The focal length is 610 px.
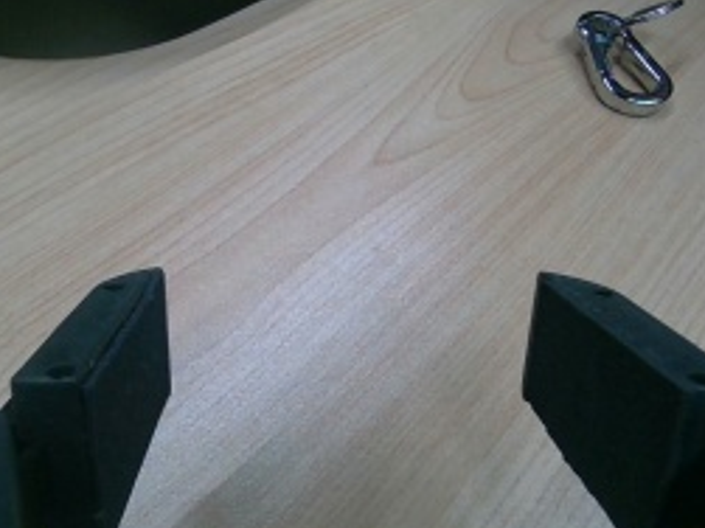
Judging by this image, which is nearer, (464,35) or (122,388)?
(122,388)

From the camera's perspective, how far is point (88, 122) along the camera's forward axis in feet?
0.595

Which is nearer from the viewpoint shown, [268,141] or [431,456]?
[431,456]

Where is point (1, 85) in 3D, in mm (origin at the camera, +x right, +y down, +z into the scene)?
(-115, -59, 189)

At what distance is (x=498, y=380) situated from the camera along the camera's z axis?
0.139 meters

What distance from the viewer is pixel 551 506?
12.2 centimetres

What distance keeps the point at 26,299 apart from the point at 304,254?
0.227 feet

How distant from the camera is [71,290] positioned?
141 millimetres

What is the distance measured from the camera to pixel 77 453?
0.065 meters

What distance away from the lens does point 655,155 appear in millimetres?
196

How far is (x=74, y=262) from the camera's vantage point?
0.147 m

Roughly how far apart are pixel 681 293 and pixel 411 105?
3.75 inches

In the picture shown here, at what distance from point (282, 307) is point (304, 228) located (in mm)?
26

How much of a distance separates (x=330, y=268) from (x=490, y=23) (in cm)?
13.7

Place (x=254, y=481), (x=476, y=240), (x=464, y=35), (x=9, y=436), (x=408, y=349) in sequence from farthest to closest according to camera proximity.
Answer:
(x=464, y=35)
(x=476, y=240)
(x=408, y=349)
(x=254, y=481)
(x=9, y=436)

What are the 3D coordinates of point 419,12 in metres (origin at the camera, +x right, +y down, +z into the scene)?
(0.025, -0.097, 0.240)

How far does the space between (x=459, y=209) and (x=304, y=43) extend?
9.3cm

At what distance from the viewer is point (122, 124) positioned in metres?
0.182

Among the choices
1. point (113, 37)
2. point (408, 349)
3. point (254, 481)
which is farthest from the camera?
point (113, 37)

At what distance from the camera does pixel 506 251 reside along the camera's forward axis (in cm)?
16.4

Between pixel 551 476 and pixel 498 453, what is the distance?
0.011 meters

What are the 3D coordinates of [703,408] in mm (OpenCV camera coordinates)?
(37, 15, 68)

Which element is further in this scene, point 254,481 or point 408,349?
point 408,349
